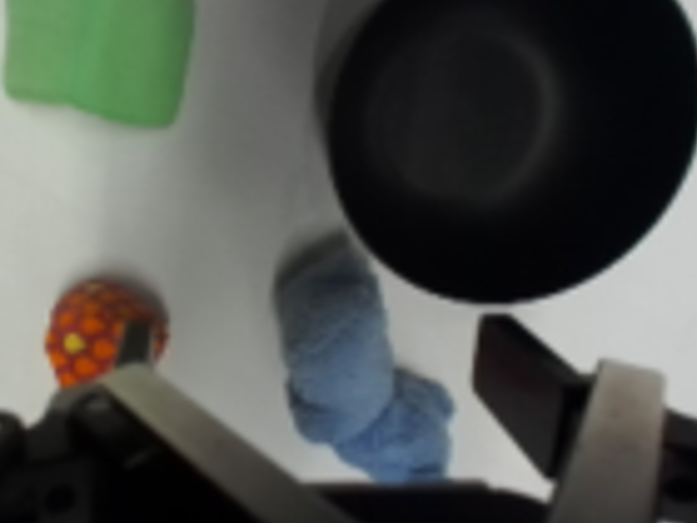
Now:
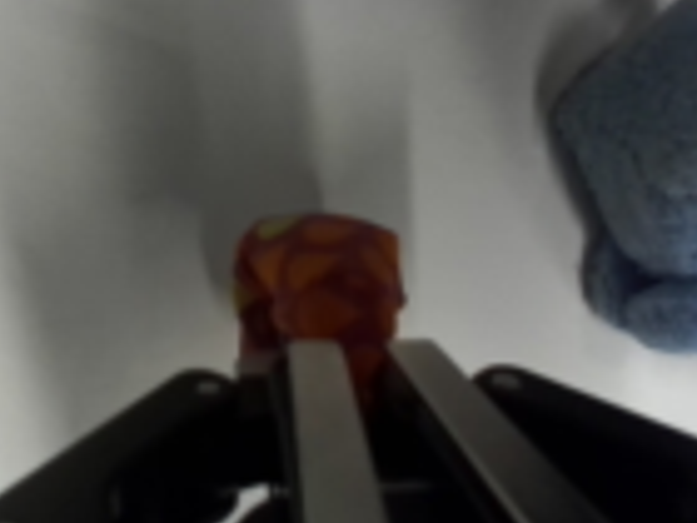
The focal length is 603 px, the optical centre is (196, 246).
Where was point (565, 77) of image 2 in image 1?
[288, 270]
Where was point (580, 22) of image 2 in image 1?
[299, 243]
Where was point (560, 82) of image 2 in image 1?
[285, 271]
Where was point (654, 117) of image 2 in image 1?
[293, 312]
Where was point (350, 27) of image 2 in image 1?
[171, 216]
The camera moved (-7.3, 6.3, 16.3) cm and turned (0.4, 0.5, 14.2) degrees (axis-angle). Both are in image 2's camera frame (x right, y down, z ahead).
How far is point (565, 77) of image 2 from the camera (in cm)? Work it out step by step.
Same point in image 1: (288, 270)
Lens distortion: small
Without the rotation = (288, 270) rotated by (-0.4, -0.5, -14.2) degrees = (286, 252)
Disparity in x = 286 - 565 = -279 px
Pixels from centre = 286 - 196 = 90 px
Depth = (focal length * move right - pixels from centre * move ahead) / disparity = (603 * (-7.3) - 90 * 16.3) / (-279) = (-4401.9 - 1467) / (-279) = -5868.9 / (-279) = 21.0 cm
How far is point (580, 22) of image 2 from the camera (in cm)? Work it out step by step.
Same point in image 1: (299, 243)
Lens distortion: small
Without the rotation = (299, 243) rotated by (-0.4, -0.5, -14.2) degrees = (290, 223)
Disparity in x = 290 - 580 = -290 px
Pixels from centre = 290 - 196 = 94 px
Depth = (focal length * move right - pixels from centre * move ahead) / disparity = (603 * (-7.3) - 94 * 16.3) / (-290) = (-4401.9 - 1532.2) / (-290) = -5934.1 / (-290) = 20.5 cm
